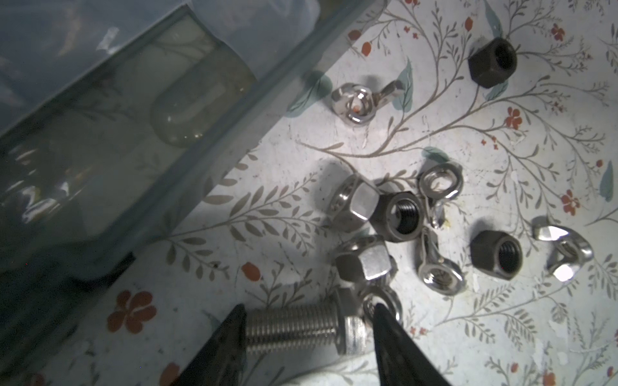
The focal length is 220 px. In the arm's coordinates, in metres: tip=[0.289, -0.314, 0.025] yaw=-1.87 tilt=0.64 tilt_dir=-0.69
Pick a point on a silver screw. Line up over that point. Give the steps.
Silver screw: at (294, 326)
Going straight down, the gripper lands at: (308, 315)
Error right in the image: about -0.007 m
Error up in the image: about -0.002 m
Image right, in the arm's axes = (cos(yaw), sin(yaw)) = (cos(-1.87), sin(-1.87)) = (-0.295, -0.956)
Image up, in the arm's axes = (-sin(yaw), cos(yaw)) = (0.956, -0.295)
Move = error right * image right + error up * image up = -0.007 * (-0.295, -0.956) + (-0.002) * (0.956, -0.295) = (0.000, 0.007) m
Target = tip + move = (0.289, -0.314) + (0.000, 0.007) = (0.289, -0.307) m
Distance to move = sqrt(0.000^2 + 0.007^2) = 0.007 m
Lined up to begin with (within 0.02 m)? 0.007 < 0.02, so yes
